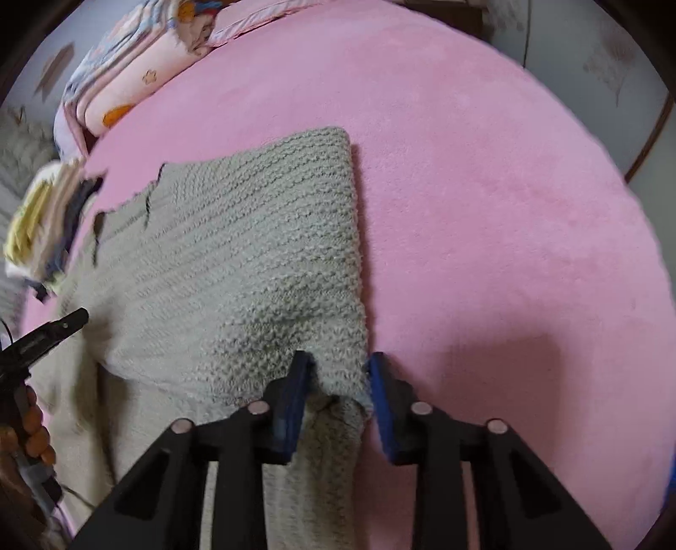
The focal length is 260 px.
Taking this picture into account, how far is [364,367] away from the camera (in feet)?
0.358

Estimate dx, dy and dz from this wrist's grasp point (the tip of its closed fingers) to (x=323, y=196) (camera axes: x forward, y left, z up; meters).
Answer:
(0.009, 0.009, 0.089)

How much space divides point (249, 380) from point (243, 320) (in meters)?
0.030

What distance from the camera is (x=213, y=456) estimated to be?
0.206 ft

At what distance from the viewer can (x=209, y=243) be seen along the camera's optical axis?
0.160 meters

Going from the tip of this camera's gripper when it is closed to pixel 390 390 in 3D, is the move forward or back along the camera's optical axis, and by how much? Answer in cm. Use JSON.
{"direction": "back", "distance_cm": 4.0}

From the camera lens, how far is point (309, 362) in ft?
0.365

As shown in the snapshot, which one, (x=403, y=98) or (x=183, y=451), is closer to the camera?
(x=183, y=451)

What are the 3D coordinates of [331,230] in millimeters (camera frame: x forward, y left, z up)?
(129, 3, 31)

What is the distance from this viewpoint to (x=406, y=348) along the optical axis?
0.112 meters

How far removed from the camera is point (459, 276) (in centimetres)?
11.6

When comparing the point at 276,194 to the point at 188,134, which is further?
the point at 188,134

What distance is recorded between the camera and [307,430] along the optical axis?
105 mm

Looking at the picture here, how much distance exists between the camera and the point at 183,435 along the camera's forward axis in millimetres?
60

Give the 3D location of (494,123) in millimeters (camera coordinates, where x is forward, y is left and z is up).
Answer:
(146, -124, 133)

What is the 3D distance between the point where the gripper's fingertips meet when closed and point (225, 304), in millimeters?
71

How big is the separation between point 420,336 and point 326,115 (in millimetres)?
196

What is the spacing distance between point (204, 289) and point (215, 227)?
4.5 centimetres

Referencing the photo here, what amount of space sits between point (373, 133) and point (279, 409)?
0.186 m

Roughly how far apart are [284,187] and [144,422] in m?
0.197

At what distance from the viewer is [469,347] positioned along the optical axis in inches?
4.11

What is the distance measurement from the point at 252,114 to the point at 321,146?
6.12 inches

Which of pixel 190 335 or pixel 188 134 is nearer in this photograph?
pixel 190 335

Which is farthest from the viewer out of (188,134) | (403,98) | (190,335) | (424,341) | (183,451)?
(188,134)

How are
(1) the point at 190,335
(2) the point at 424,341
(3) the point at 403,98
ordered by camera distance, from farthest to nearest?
(3) the point at 403,98
(1) the point at 190,335
(2) the point at 424,341

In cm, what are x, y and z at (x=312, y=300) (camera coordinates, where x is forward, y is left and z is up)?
(12.0, 1.2, -0.4)

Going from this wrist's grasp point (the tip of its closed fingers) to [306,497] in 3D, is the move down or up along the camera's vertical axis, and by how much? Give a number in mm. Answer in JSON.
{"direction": "down", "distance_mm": 63}
